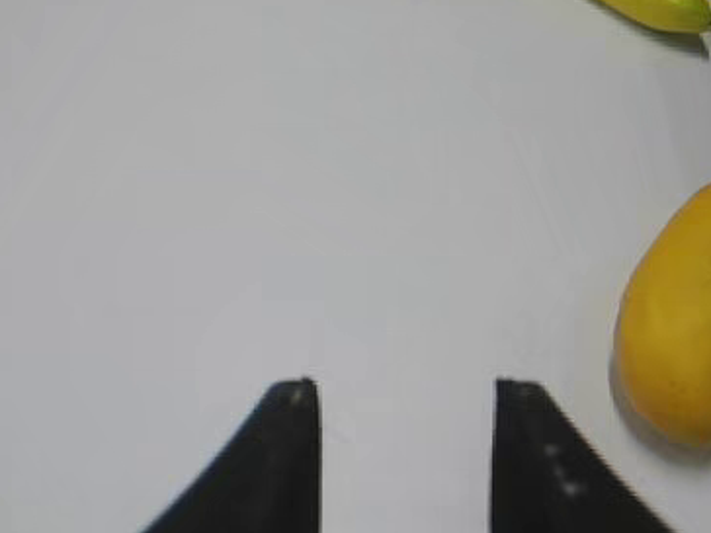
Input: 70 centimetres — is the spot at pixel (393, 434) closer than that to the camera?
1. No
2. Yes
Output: 2
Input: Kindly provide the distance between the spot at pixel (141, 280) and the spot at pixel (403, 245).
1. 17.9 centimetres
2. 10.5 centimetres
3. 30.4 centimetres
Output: 2
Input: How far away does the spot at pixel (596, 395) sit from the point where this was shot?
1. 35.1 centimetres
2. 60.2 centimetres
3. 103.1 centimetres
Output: 1
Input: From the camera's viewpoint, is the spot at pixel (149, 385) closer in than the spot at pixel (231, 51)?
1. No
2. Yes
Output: 2
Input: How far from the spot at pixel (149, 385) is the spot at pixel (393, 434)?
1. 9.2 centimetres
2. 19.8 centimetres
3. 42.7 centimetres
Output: 1
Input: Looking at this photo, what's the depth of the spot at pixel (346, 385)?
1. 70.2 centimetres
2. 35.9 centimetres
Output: 2
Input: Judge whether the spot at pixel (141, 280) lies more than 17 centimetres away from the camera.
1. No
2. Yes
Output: 2
